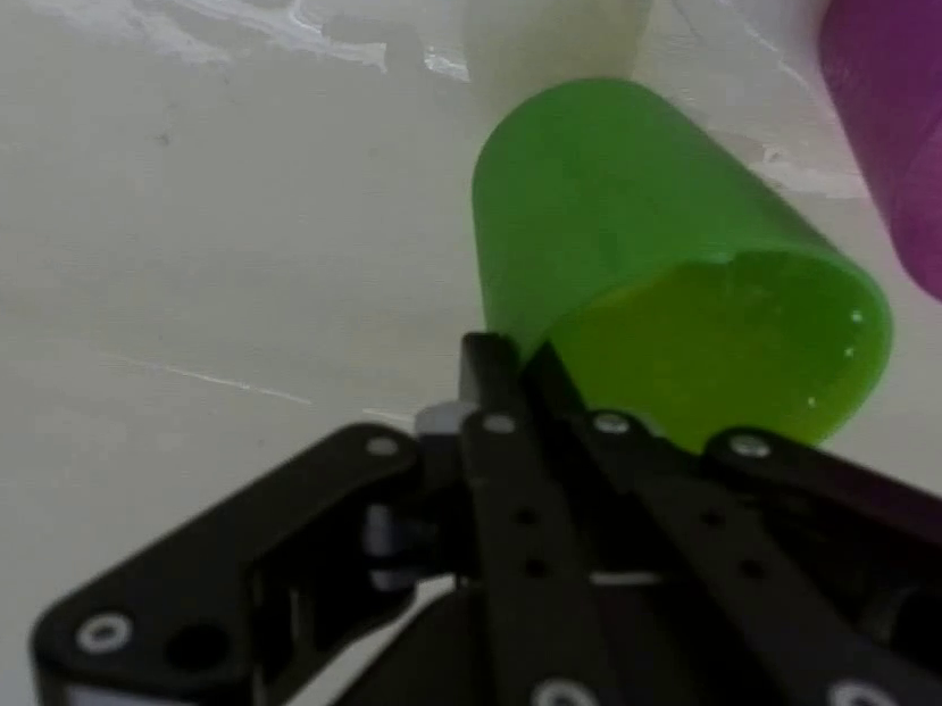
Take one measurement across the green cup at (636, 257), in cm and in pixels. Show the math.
True span: about 10.1 cm
Edge pixels: (483, 147), (853, 413)
Span in the image = sqrt((853 - 483)^2 + (413 - 147)^2) = 456 px
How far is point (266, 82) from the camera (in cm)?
25.4
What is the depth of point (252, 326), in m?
0.316
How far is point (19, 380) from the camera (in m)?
0.322
